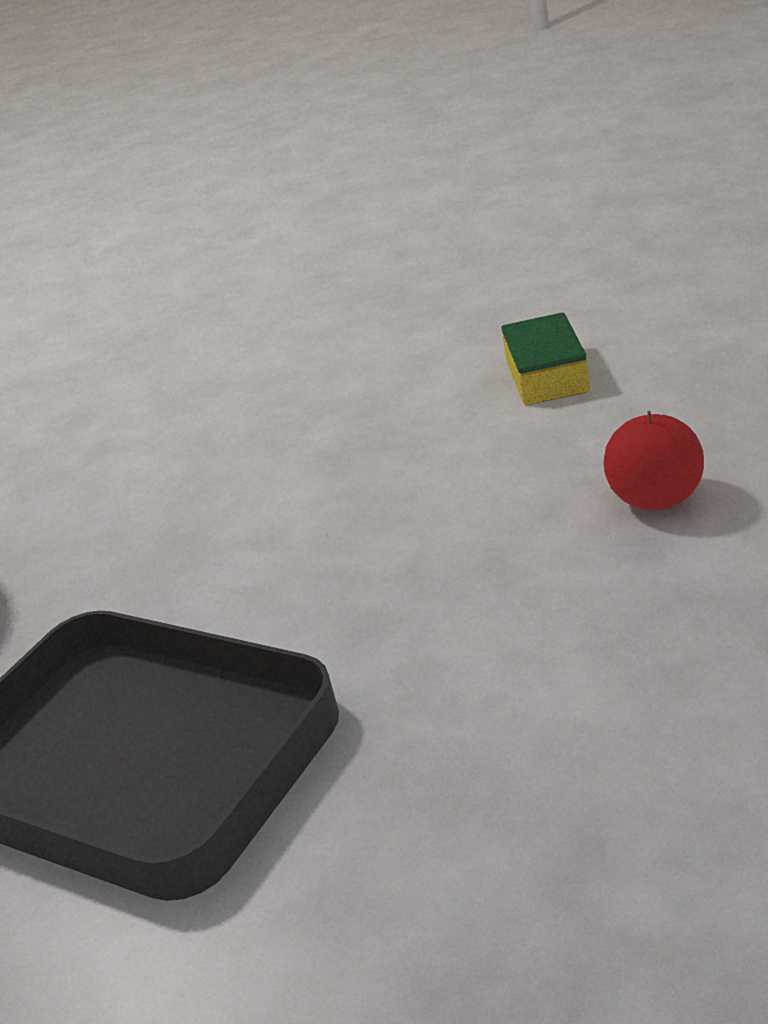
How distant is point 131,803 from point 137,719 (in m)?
0.082

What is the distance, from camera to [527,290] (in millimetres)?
1383

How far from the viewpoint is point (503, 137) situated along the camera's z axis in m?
1.818

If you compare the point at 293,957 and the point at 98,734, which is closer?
the point at 293,957

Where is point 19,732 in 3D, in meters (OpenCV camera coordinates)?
(-0.258, 0.156, 0.921)

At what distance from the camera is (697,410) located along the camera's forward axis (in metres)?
1.116

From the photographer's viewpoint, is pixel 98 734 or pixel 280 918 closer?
pixel 280 918

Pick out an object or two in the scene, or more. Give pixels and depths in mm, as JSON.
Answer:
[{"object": "tray", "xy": [153, 748], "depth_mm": 880}]

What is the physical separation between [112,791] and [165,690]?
98mm

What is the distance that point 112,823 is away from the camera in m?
0.827

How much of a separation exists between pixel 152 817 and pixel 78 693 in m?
0.155

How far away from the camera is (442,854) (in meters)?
0.759

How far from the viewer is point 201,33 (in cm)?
276.7

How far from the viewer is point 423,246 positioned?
1540 millimetres

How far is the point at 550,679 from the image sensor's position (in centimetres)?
86.7

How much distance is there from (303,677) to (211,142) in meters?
1.386

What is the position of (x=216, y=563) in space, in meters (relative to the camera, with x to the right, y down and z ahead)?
(-0.136, 0.042, 1.059)

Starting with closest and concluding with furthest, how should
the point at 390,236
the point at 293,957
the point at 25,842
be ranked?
the point at 293,957, the point at 25,842, the point at 390,236
